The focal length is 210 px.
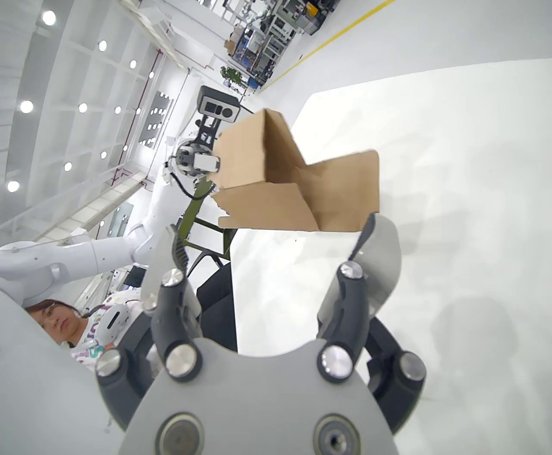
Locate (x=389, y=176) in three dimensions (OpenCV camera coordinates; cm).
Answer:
(15.0, -4.8, 26.3)

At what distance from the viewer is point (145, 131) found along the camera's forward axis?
5228mm

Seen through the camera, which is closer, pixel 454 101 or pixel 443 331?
pixel 443 331

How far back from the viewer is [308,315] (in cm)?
29.5

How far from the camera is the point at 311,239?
0.361 meters

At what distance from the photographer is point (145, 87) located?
4.873 metres

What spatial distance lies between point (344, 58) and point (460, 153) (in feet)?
5.675

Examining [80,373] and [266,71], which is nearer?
[80,373]

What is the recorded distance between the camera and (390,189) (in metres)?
0.253

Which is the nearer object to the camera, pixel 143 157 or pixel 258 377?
pixel 258 377

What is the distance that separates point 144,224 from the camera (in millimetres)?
541

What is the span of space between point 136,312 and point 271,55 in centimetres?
340.5

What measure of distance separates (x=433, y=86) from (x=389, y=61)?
3.856 feet

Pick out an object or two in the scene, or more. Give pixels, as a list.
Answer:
- carton (297,190)

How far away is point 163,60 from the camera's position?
4.611 m

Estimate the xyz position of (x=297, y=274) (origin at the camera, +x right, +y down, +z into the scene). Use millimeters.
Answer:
(41, 106, 356)

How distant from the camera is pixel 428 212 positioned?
20.2 centimetres

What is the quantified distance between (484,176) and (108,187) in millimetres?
6791
